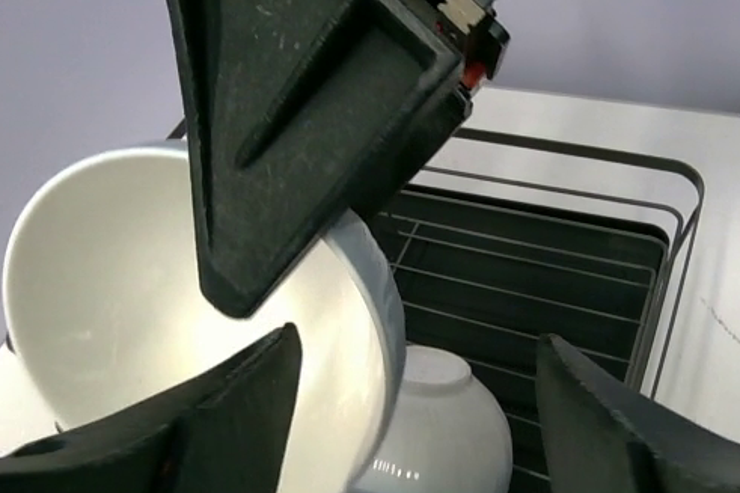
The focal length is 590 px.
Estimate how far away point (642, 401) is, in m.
0.098
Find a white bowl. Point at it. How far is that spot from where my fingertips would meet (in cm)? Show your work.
Where the fingertips would meet: at (417, 345), depth ≈ 14.9 cm
White bowl: at (113, 323), depth ≈ 19.0 cm
Ahead = object depth - fingertip depth = 19.0 - 14.9 = 4.1 cm
Right of the fingertips ≈ -10.0 cm
Down from the fingertips ≈ -0.2 cm
Distance = sqrt(ahead^2 + right^2 + down^2) = sqrt(4.1^2 + (-10.0)^2 + (-0.2)^2) = 10.8 cm
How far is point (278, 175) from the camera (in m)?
0.129
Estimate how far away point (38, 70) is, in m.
0.556
